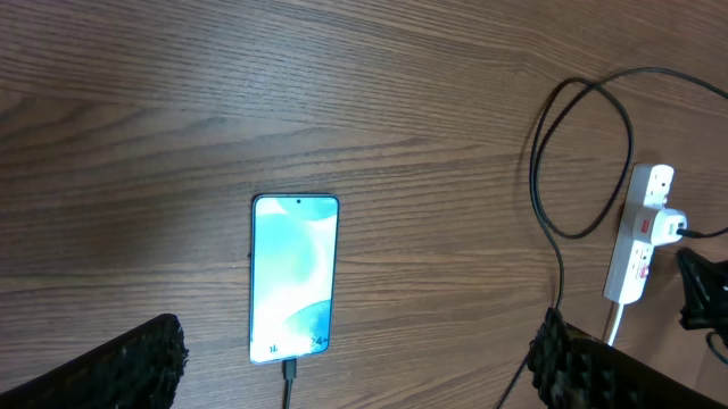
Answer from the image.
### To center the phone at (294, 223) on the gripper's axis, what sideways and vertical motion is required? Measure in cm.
Left by 6.1 centimeters, down by 8.2 centimeters.

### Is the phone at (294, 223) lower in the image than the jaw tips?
No.

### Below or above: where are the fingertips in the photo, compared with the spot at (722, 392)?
Above.

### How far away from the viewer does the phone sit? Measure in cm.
31.9 centimeters.

